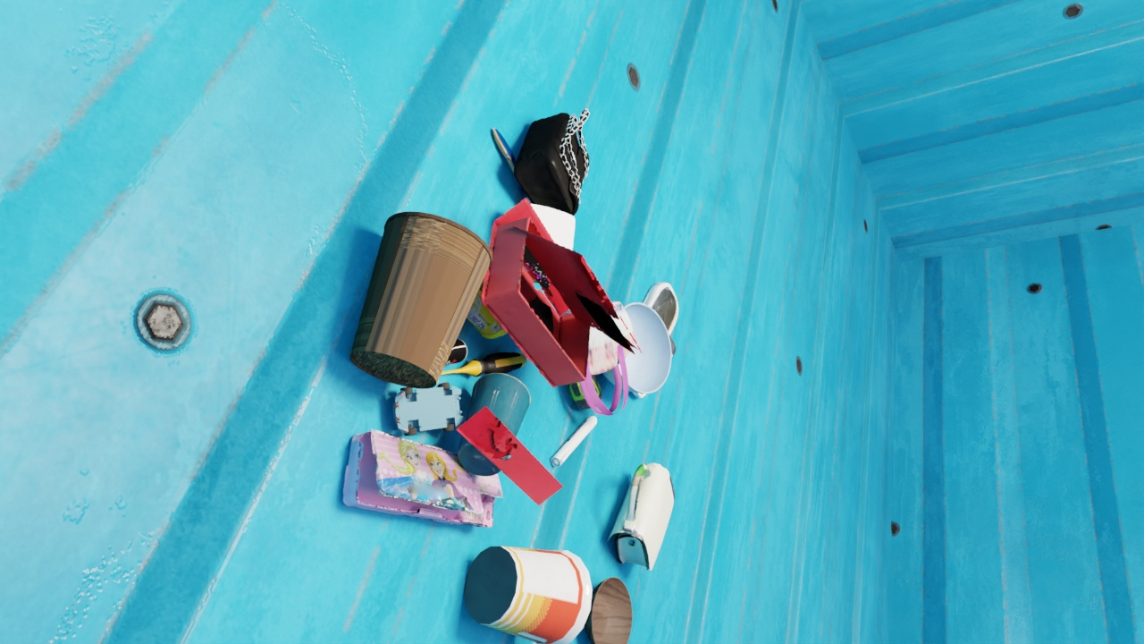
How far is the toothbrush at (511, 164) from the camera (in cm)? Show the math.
Edges: (492, 128), (527, 195)
True size across the view ≈ 11.4 cm
Size in the image = √((527 - 492)² + (195 - 128)²) = 76 px
Focal length ≈ 820 px
Distance from the camera = focal length · true size / size in the image = 820 · 11.4 / 76 = 123.0 cm
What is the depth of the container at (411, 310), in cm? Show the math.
Edges: (442, 217), (396, 384)
True size across the view ≈ 19.9 cm
Size in the image = √((442 - 396)² + (384 - 217)²) = 173 px
Distance from the camera = focal length · true size / size in the image = 820 · 19.9 / 173 = 94.3 cm
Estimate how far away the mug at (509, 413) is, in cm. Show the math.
Edges: (510, 374), (468, 472)
True size across the view ≈ 13.4 cm
Size in the image = √((510 - 468)² + (472 - 374)²) = 107 px
Distance from the camera = focal length · true size / size in the image = 820 · 13.4 / 107 = 102.7 cm
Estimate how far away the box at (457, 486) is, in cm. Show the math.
Edges: (346, 466), (501, 494)
True size across the view ≈ 18.6 cm
Size in the image = √((501 - 346)² + (494 - 466)²) = 158 px
Distance from the camera = focal length · true size / size in the image = 820 · 18.6 / 158 = 96.5 cm
